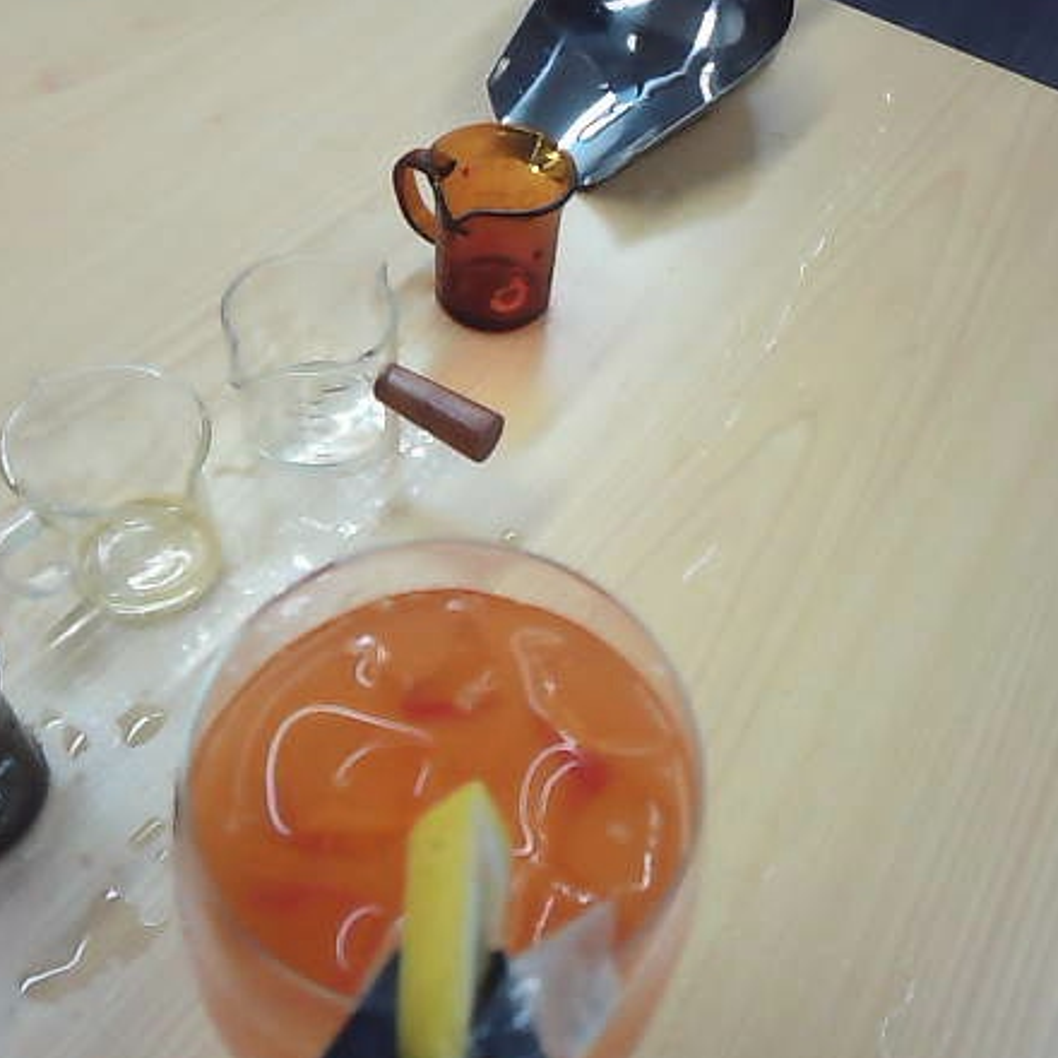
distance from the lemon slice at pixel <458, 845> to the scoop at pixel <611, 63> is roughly 53.5 cm
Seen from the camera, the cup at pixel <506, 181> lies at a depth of 43.5 cm.
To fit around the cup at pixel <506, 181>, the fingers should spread 5.9 cm.
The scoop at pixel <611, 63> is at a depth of 55.5 cm.
